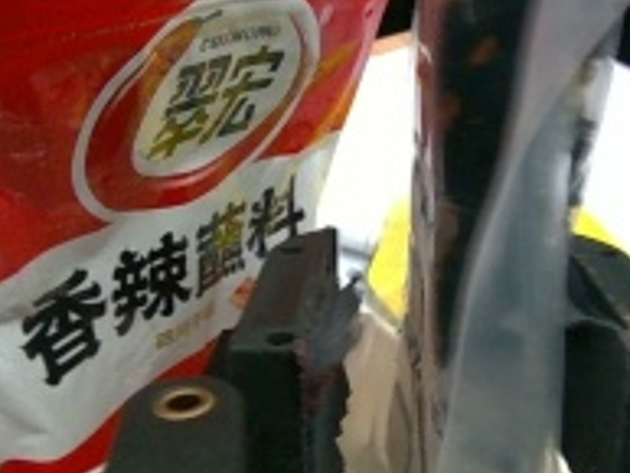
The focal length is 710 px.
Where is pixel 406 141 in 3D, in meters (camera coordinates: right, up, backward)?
(0.063, 0.064, -0.479)

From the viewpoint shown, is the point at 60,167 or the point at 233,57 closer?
the point at 60,167

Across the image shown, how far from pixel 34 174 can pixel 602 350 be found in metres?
0.114

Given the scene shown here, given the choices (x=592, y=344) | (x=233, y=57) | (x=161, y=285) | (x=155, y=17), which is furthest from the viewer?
(x=161, y=285)

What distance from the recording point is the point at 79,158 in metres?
0.154

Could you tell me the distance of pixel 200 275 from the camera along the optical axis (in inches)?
8.45

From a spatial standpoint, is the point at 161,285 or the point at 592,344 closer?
the point at 592,344

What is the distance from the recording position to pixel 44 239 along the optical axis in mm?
160

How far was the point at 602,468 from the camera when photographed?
79 millimetres

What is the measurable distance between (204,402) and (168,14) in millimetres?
96

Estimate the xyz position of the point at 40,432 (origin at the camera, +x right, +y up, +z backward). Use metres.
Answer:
(-0.068, -0.049, -0.180)

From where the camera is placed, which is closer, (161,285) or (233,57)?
(233,57)

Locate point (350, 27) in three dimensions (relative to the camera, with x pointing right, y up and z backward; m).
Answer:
(0.011, 0.060, -0.206)

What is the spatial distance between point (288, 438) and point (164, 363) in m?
0.146

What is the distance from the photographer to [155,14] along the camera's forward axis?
0.142m

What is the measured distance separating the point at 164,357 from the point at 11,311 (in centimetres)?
6.2

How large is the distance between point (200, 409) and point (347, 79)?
0.171m

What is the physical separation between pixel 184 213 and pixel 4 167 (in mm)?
64

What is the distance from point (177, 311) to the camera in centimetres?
21.3

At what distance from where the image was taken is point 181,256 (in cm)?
20.5

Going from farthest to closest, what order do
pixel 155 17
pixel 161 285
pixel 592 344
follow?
pixel 161 285 → pixel 155 17 → pixel 592 344

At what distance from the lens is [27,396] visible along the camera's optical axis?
0.571 ft

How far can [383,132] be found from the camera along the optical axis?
0.487m
